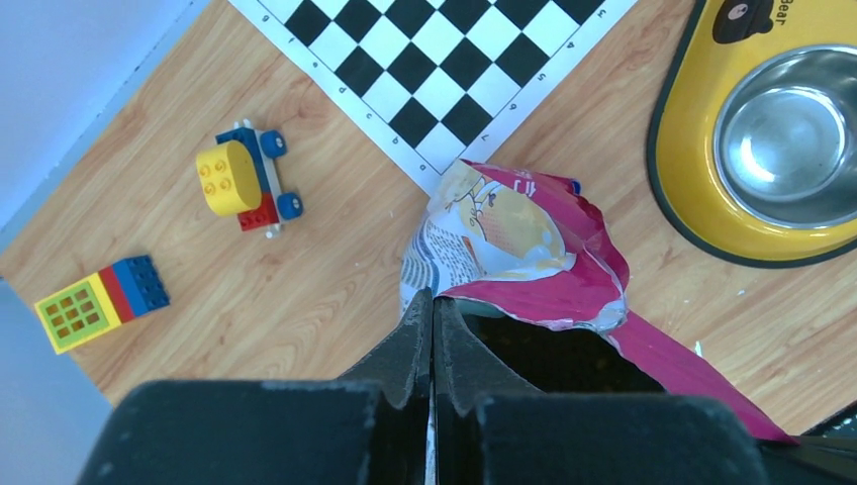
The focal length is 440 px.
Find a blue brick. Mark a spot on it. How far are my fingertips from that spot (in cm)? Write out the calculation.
Where the fingertips would meet: pixel (432, 298), depth ≈ 14.9 cm
Blue brick: pixel (140, 283), depth ≈ 47.2 cm
Ahead = object depth - fingertip depth = 47.2 - 14.9 = 32.3 cm
Right of the fingertips ≈ -32.1 cm
Down from the fingertips ≈ 2.3 cm
Straight-line distance = √(ahead² + right² + down²) = √(32.3² + (-32.1)² + 2.3²) = 45.6 cm
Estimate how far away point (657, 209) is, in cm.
39.9
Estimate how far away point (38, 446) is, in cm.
48.2
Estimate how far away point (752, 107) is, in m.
0.363
